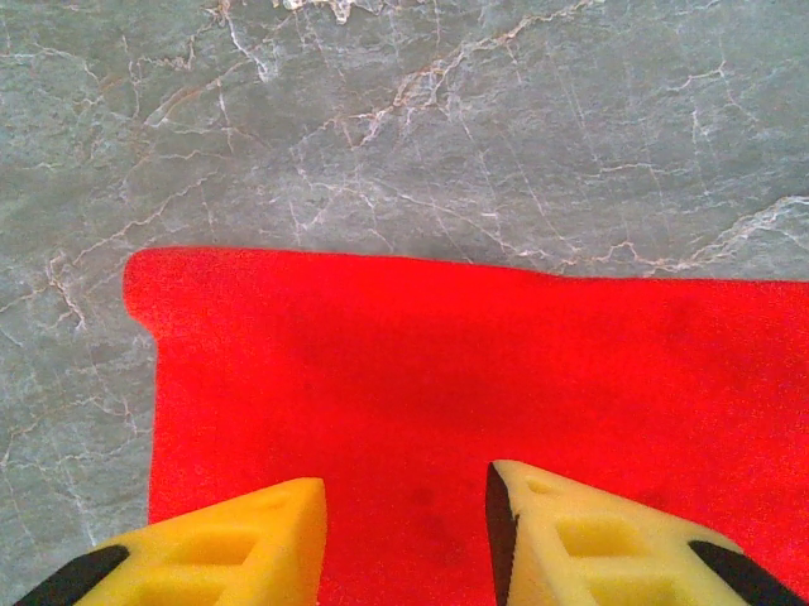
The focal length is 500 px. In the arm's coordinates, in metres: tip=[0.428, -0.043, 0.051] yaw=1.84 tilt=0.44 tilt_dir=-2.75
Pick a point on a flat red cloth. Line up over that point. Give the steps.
Flat red cloth: pixel (482, 366)
Spot straight below the gripper: (414, 436)
Gap right in the picture ≈ 0.017 m
Gap up in the picture ≈ 0.018 m
Picture right, in the arm's axes = (cos(yaw), sin(yaw)) = (cos(1.84), sin(1.84)) = (-0.266, 0.964)
Picture up, in the arm's axes = (-sin(yaw), cos(yaw)) = (-0.964, -0.266)
Move = gap right × picture right + gap up × picture up = 0.017 × (-0.266, 0.964) + 0.018 × (-0.964, -0.266) = (-0.022, 0.012) m
New position = tip + move = (0.428, -0.043) + (-0.022, 0.012) = (0.406, -0.031) m
Distance to move = √((-0.022)² + 0.012²) = 0.025 m
Lined up before moving (within 0.02 m)? 0.025 ≥ 0.02, so no
